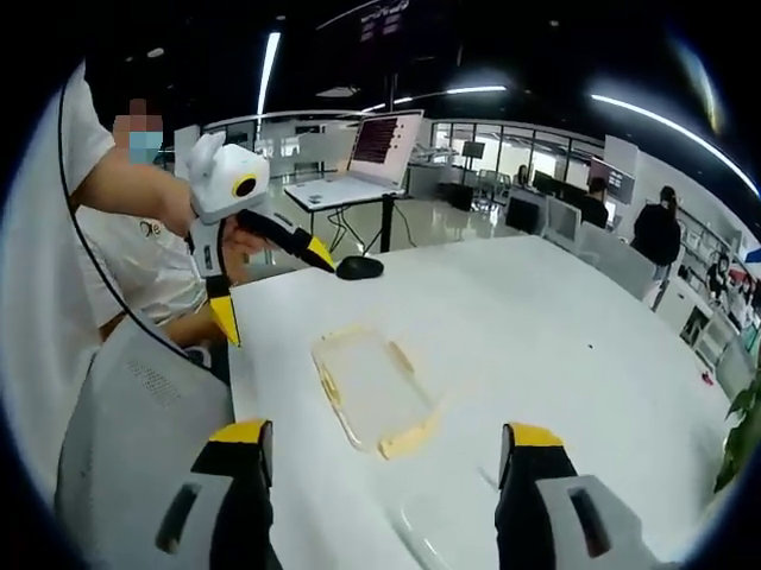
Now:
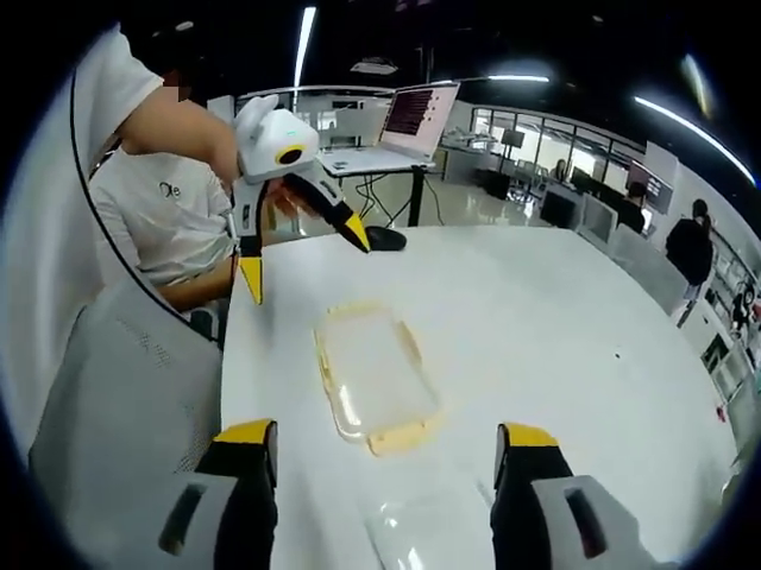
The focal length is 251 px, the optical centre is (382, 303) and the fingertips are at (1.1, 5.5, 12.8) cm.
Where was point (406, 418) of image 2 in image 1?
[409, 424]
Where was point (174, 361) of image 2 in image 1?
[183, 397]
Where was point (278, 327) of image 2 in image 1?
[278, 357]
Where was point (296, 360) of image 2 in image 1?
[302, 385]
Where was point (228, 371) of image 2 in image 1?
[238, 403]
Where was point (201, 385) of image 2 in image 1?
[211, 416]
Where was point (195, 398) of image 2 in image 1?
[207, 427]
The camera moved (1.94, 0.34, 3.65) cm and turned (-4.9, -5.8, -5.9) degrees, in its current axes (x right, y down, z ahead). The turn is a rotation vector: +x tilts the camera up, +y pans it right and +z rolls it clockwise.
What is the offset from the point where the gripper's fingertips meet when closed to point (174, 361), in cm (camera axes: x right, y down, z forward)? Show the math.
In image 1: (183, 397)
Lens distortion: too large to triangulate
Depth by eye: about 19.5 cm
Right of the camera: about -22.4 cm
Down from the camera: about 6.3 cm
From the fingertips = (right, down, depth) - fingertips = (-22.4, 6.3, 19.5) - (1.1, 5.5, 12.8) = (-23.5, 0.8, 6.7) cm
Would closing now pinch that exact spot? no
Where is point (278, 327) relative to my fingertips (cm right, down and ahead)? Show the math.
In image 1: (278, 357)
Lens distortion: too large to triangulate
Depth by eye: about 31.2 cm
Right of the camera: about -13.8 cm
Down from the camera: about 3.1 cm
From the fingertips = (right, down, depth) - fingertips = (-13.8, 3.1, 31.2) - (1.1, 5.5, 12.8) = (-14.9, -2.4, 18.4) cm
Would closing now pinch that exact spot? no
